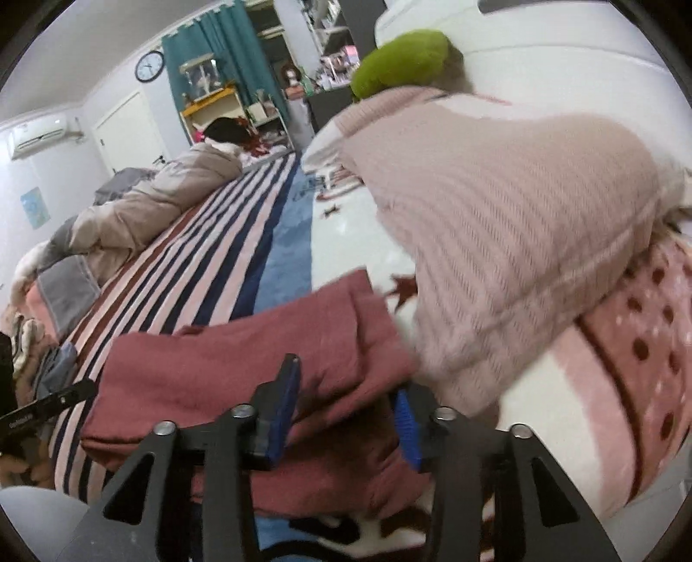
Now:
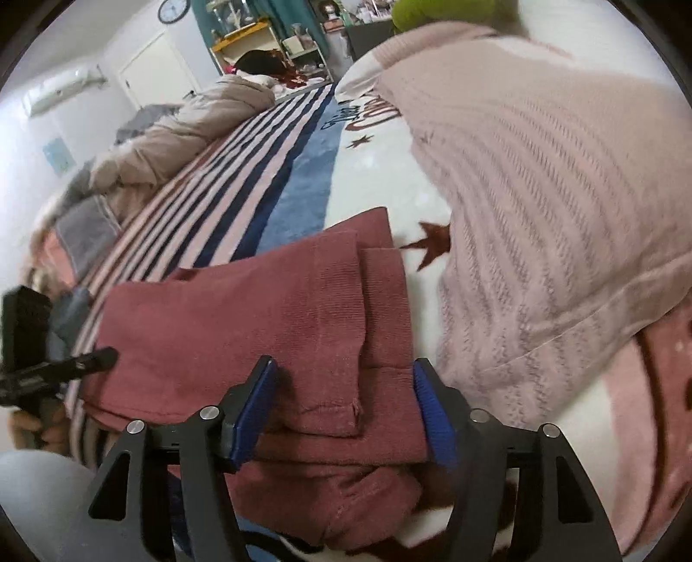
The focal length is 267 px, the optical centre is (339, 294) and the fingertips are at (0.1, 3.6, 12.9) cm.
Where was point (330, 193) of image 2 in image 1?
[312, 258]
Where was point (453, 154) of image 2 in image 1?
[412, 217]
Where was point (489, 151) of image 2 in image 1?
[440, 212]
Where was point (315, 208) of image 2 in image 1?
[302, 272]
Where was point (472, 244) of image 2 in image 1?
[434, 284]
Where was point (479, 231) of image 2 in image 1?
[438, 274]
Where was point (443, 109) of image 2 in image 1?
[400, 176]
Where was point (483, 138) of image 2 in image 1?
[434, 202]
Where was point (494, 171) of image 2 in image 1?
[444, 228]
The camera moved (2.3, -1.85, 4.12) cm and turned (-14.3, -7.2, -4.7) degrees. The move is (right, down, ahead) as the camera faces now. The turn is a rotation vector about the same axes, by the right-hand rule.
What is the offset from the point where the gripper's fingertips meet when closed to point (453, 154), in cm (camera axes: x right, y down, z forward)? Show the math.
Same point in image 1: (412, 217)
Lens distortion: too large to triangulate
Depth ≈ 15.5 cm
Right of the camera ≈ 8.0 cm
Down from the camera ≈ -9.8 cm
From the fingertips = (right, down, depth) - fingertips = (8.0, -9.8, 15.5) - (0.1, 3.6, 12.9) = (7.9, -13.4, 2.6) cm
Between the fingers? no
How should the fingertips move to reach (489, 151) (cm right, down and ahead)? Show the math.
Same point in image 1: (440, 212)
Lens distortion: too large to triangulate
Depth ≈ 11.5 cm
Right of the camera ≈ 8.3 cm
Down from the camera ≈ -8.0 cm
From the fingertips = (right, down, depth) - fingertips = (8.3, -8.0, 11.5) - (0.1, 3.6, 12.9) = (8.2, -11.6, -1.4) cm
Between the fingers? no
